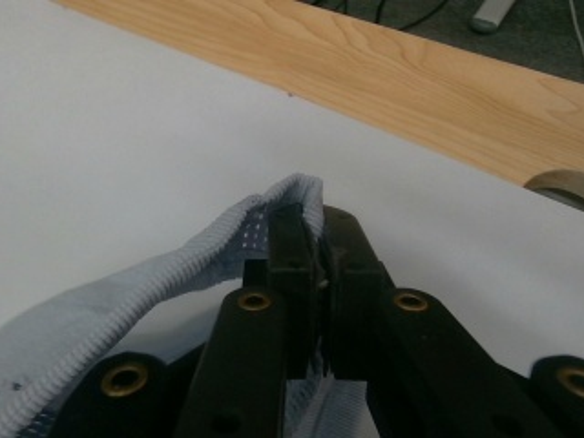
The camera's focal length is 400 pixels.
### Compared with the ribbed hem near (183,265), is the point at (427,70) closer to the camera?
no

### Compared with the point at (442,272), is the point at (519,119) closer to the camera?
no

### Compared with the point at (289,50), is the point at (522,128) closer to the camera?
yes

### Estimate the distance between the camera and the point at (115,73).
0.245 metres

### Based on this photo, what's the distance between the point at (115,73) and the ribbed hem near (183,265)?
0.201 metres

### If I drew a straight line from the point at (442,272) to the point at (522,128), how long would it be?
0.112 metres

